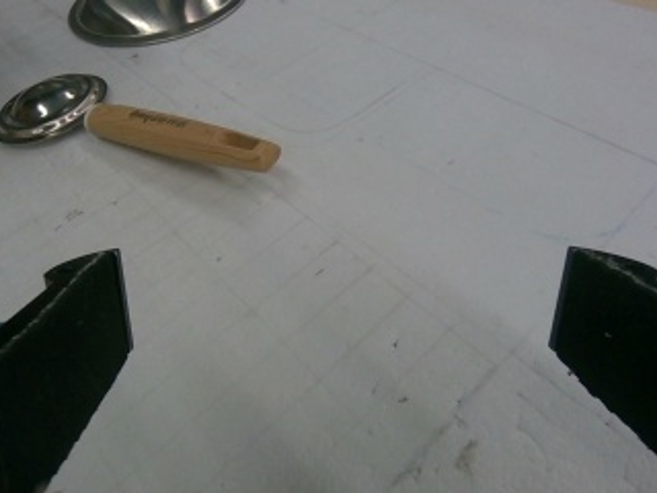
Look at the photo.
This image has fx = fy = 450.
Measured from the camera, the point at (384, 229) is 19.7 cm away.
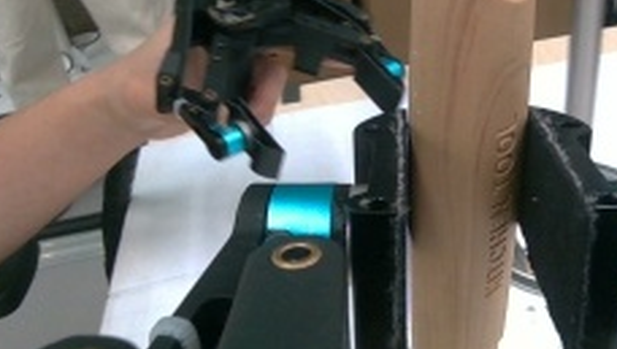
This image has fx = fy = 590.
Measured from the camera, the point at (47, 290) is 146.1 cm away.
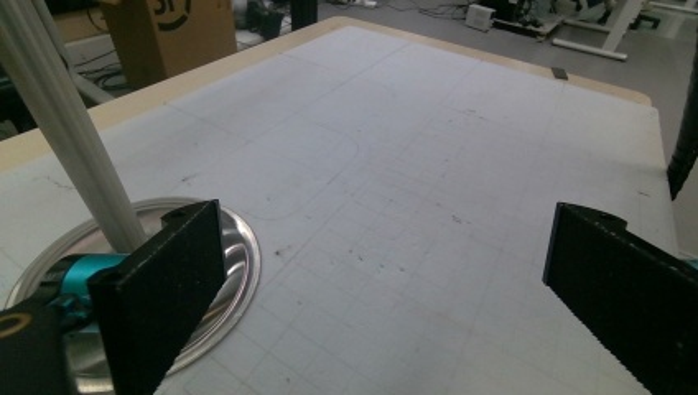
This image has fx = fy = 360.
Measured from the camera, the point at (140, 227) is 21.2 cm away.
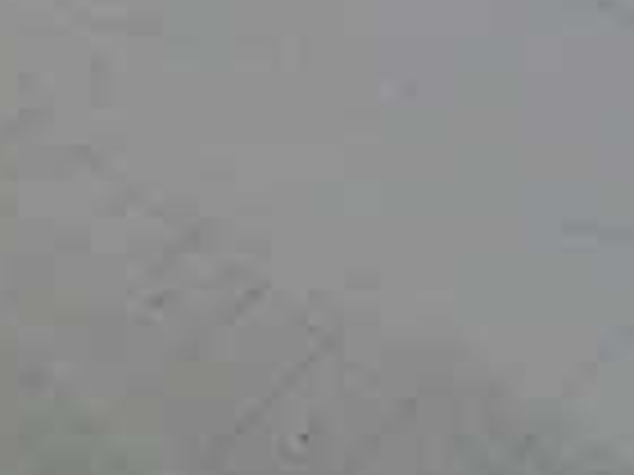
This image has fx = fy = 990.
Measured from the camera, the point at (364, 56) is 26.3 cm away.
